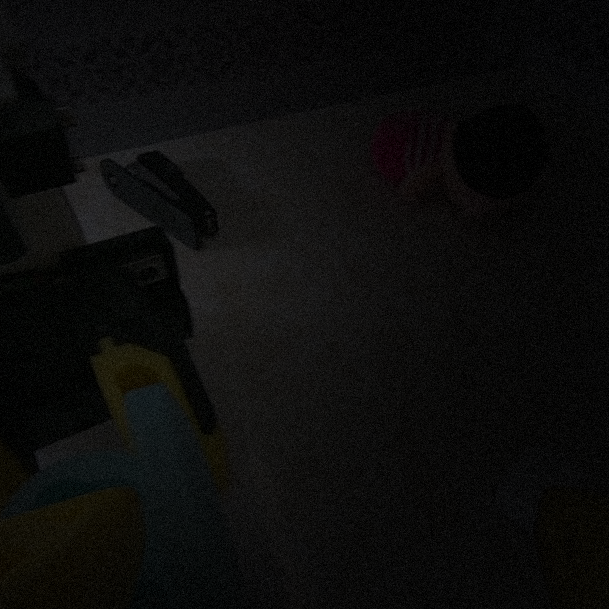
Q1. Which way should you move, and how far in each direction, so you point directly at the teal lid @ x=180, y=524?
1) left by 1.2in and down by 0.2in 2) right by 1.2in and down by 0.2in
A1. 1

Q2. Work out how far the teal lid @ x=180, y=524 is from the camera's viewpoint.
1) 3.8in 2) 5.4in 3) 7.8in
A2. 1

